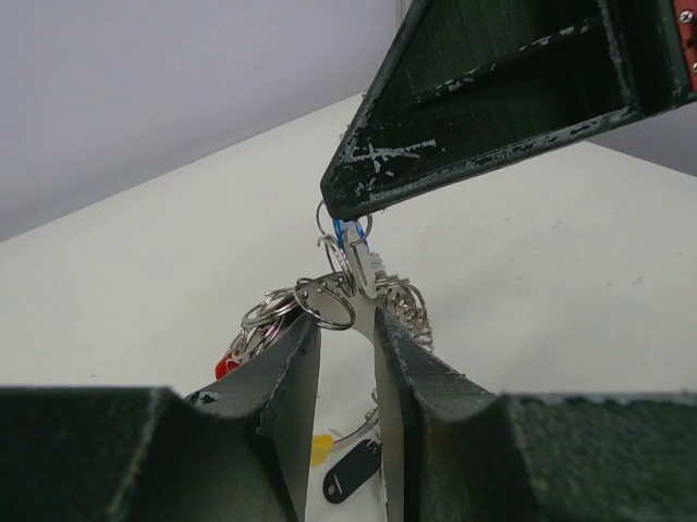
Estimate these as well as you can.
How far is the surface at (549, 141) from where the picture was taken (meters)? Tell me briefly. Approximately 0.107 m.
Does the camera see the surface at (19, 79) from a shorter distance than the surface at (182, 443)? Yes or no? no
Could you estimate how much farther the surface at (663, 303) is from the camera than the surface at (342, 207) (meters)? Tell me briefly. 0.229 m, approximately.
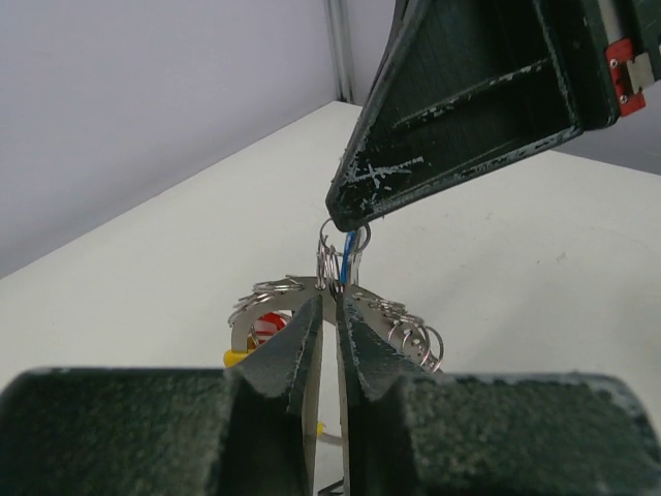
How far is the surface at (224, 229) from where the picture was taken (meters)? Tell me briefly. Approximately 0.539 m.
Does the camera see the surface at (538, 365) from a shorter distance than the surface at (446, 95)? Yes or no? no
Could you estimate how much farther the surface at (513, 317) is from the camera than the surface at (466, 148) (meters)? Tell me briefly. 0.233 m, approximately.
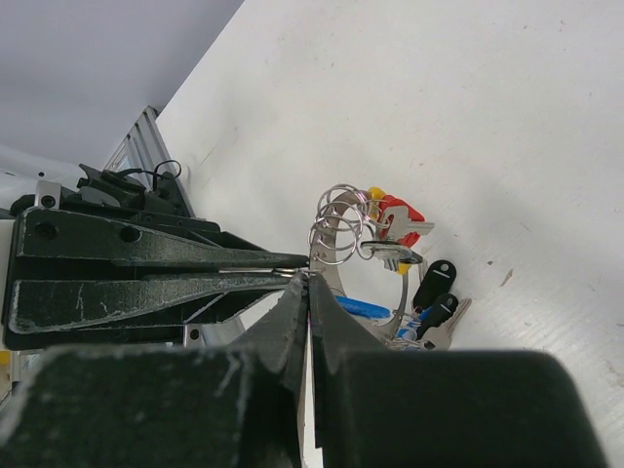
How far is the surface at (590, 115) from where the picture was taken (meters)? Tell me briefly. Approximately 0.278 m.
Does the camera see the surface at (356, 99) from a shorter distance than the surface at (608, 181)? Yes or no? no
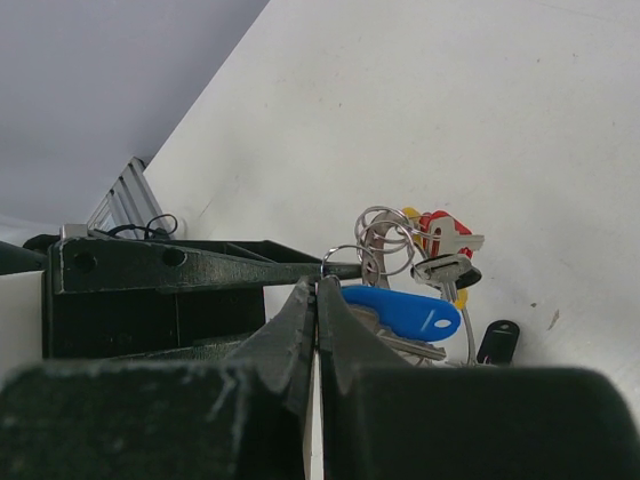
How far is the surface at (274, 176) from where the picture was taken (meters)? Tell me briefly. Approximately 0.531 m.
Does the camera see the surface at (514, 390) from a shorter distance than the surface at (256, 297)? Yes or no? yes
